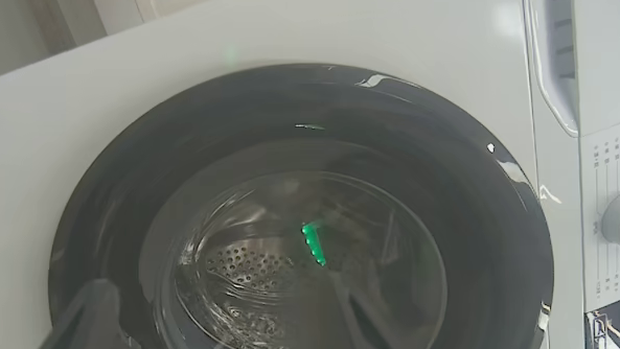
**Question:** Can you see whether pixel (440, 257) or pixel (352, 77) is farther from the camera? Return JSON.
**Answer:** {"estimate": "pixel (440, 257)"}

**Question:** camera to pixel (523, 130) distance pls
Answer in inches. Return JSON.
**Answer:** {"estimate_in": 17.9}

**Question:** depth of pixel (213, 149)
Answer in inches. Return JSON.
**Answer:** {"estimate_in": 16.6}

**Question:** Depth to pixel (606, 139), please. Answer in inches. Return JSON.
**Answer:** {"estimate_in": 18.5}

